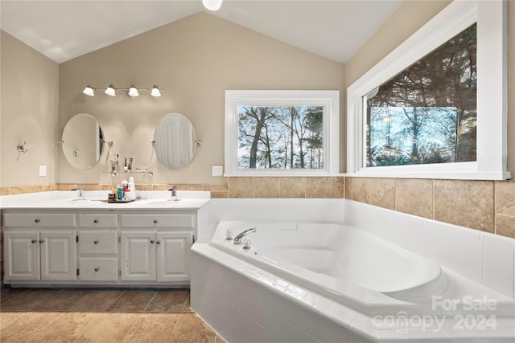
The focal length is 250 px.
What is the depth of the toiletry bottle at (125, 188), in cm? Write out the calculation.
Opposite edges: (123, 179), (124, 199)
Actual size ≈ 21.2 cm
Size in pixels = √((124 − 123)² + (199 − 179)²) = 20 px
Distance = focal length × actual size / size in pixels = 250 × 21.2 / 20 = 265.0 cm
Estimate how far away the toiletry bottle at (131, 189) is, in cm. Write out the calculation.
Opposite edges: (130, 176), (133, 199)
Actual size ≈ 25.1 cm
Size in pixels = √((133 − 130)² + (199 − 176)²) = 23 px
Distance = focal length × actual size / size in pixels = 250 × 25.1 / 23 = 272.8 cm
